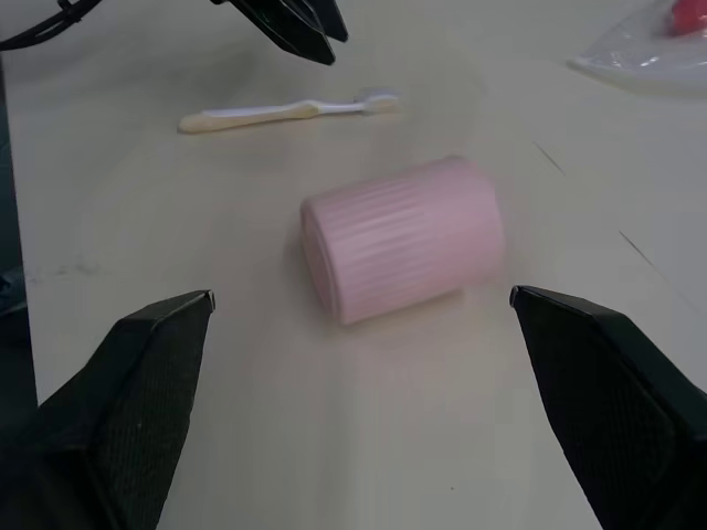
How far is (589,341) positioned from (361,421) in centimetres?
16.6

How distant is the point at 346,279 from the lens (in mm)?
208

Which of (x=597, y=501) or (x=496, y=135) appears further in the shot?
(x=496, y=135)

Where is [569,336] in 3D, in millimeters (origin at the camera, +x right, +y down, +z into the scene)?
(40, 13, 78)

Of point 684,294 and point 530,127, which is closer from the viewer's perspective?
point 684,294

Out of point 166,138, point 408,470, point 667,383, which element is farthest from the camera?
point 166,138

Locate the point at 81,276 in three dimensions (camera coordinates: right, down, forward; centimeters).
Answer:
(-16.2, 0.8, 26.2)

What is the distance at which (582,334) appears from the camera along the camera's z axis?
0.074m

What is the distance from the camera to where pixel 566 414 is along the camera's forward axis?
7.8 cm

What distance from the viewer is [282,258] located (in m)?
0.276

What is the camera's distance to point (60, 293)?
0.255 metres

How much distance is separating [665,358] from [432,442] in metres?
0.167

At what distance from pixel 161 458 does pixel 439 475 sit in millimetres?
167

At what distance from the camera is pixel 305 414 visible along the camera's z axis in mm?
221

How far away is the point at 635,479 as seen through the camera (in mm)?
62

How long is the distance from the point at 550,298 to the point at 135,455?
0.257ft

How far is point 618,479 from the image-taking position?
0.065 m

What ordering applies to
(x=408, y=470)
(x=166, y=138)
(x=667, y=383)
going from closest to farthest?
(x=667, y=383)
(x=408, y=470)
(x=166, y=138)

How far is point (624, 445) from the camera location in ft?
0.209

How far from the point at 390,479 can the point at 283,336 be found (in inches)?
3.69

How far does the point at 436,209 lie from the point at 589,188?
0.583 ft

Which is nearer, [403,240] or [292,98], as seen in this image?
[403,240]

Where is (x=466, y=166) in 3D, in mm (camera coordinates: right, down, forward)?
(65, -53, 237)
